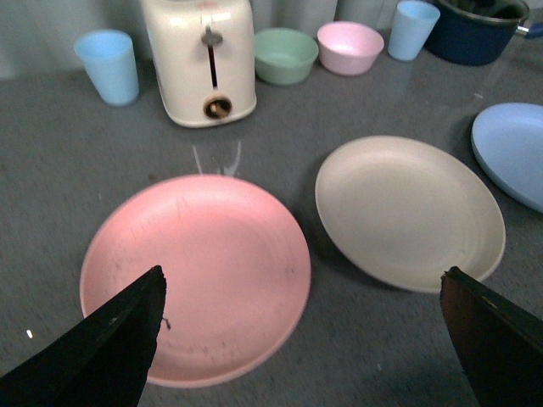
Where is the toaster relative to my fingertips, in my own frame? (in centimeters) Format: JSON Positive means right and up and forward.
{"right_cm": -8.7, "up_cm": 4.6, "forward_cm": 34.6}
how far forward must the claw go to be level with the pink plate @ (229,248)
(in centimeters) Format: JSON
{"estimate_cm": 22.8}
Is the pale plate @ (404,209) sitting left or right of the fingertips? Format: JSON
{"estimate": "right"}
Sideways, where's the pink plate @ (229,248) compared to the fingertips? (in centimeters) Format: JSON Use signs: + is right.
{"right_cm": -5.5}
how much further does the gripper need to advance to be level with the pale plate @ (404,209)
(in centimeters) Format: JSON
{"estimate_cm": 28.2}
